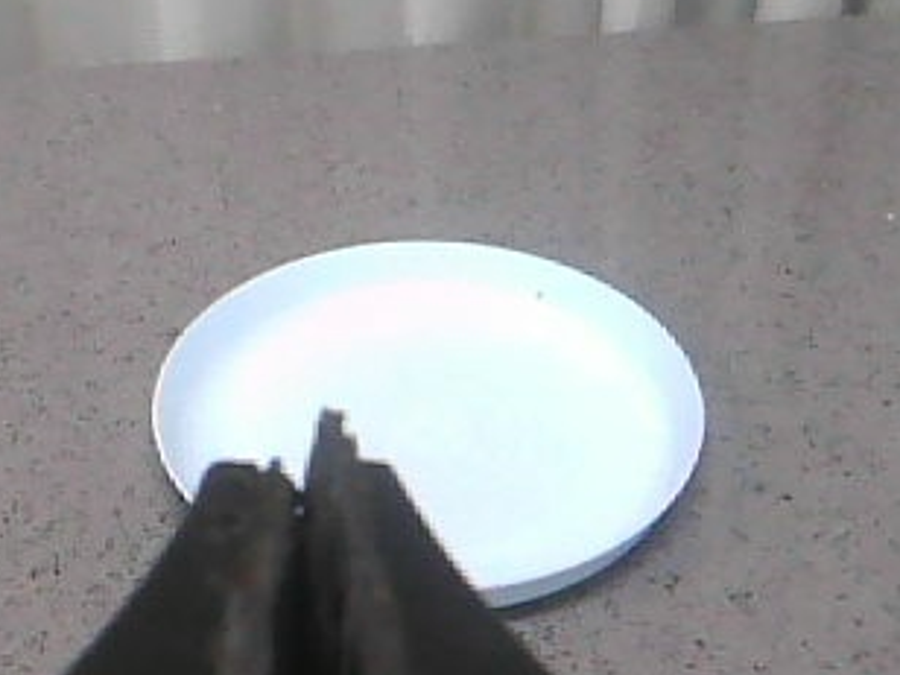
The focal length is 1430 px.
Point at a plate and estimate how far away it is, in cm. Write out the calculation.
Position in the image: (527, 398)
Edge pixels: (200, 319), (680, 488)
Apparent size = √((680 - 200)² + (488 - 319)²) = 509 px
True size ≈ 18.3 cm
Depth = focal length × true size / apparent size = 1430 × 18.3 / 509 = 51.4 cm
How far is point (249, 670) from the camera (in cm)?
8.5
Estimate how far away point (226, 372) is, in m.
0.523
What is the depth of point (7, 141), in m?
0.696
